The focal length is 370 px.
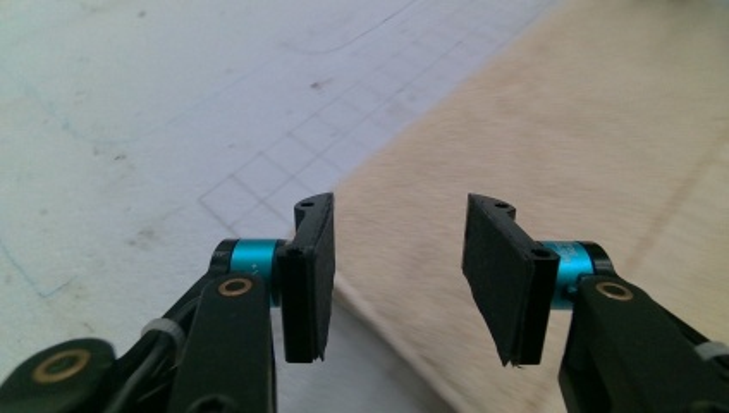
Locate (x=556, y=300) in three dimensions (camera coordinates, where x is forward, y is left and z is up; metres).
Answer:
(0.076, -0.039, -0.019)

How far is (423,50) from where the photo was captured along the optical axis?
25.2 cm

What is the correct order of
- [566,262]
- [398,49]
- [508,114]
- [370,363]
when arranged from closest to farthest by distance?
[566,262]
[370,363]
[508,114]
[398,49]

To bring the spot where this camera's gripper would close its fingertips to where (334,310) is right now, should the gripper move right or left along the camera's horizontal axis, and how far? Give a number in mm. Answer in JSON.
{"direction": "left", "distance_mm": 22}

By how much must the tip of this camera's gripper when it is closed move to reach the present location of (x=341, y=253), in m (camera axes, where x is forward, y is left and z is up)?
(0.050, 0.020, -0.013)

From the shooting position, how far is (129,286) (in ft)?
0.497

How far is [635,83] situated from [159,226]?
29.0 cm

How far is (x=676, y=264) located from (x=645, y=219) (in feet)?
0.079

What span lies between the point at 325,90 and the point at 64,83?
0.517ft

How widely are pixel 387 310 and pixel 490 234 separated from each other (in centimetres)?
7.2

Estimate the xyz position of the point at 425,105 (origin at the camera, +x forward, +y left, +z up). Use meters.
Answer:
(0.220, -0.036, 0.060)

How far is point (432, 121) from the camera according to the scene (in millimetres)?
213

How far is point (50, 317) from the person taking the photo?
0.144 meters

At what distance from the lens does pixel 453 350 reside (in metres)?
0.141

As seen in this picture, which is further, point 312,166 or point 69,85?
point 69,85

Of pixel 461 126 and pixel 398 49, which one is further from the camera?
pixel 398 49

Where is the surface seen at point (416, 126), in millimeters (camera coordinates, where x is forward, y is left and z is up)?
(210, -29, 45)

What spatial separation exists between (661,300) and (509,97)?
0.133m

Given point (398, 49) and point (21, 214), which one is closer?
point (21, 214)

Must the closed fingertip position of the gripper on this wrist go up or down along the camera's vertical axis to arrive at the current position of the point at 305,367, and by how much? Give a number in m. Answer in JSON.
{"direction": "down", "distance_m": 0.051}

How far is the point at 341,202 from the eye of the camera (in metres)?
0.179

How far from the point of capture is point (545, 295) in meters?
0.072

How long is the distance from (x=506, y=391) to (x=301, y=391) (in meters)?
0.073

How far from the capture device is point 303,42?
0.253 m

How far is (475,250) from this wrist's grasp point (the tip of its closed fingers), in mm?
25

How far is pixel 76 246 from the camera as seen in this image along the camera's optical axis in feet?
0.528

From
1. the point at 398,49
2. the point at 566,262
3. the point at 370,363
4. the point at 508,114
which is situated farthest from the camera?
the point at 398,49
